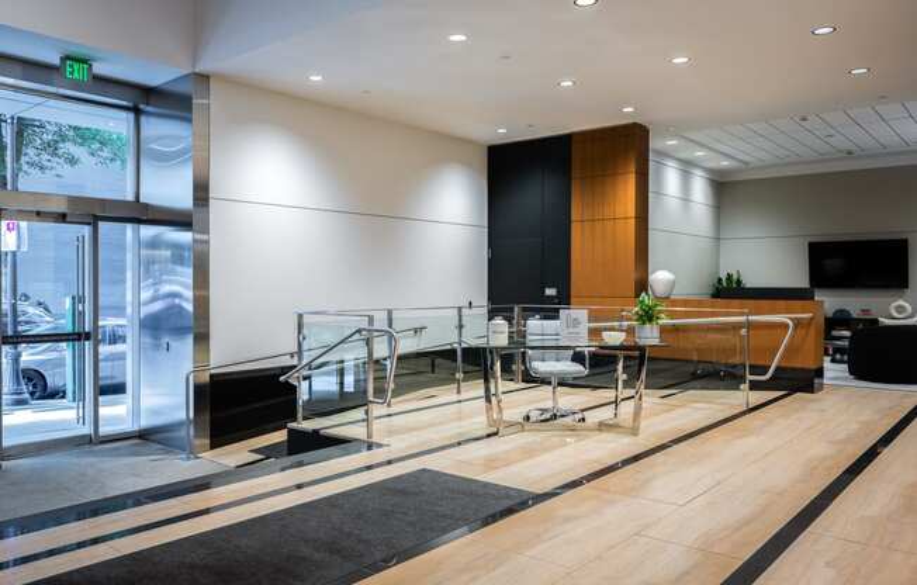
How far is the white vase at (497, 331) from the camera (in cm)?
537.1
